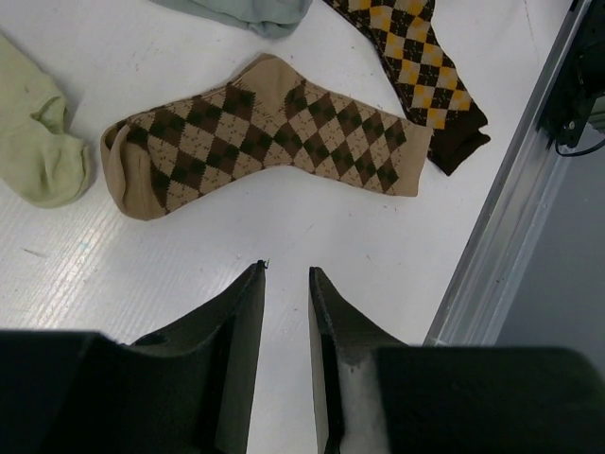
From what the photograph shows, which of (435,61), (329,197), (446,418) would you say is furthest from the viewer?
(435,61)

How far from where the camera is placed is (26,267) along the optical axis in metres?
0.272

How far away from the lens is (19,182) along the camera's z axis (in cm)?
25.2

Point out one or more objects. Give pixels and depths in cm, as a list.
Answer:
- tan sock (274, 137): 32.3 cm
- bare worktop (113, 283): 29.6 cm
- dark brown sock (417, 66): 38.0 cm

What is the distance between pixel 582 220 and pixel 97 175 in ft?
1.988

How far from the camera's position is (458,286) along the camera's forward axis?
43.5 cm

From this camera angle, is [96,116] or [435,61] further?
[435,61]

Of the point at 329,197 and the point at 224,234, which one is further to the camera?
the point at 329,197

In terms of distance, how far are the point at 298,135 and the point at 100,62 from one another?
0.166 m

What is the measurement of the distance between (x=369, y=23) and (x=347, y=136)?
11.0cm

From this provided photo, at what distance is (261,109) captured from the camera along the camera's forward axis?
32.0 centimetres

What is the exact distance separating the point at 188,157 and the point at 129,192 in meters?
0.057

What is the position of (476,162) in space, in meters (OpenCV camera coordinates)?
(0.208, -0.079, 0.435)

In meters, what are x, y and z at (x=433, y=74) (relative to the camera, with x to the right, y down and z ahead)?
(0.140, -0.164, 0.388)

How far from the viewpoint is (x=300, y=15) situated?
0.309m

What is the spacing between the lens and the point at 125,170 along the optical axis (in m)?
0.268

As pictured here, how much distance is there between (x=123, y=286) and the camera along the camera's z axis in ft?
0.978

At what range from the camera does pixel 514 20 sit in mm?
443
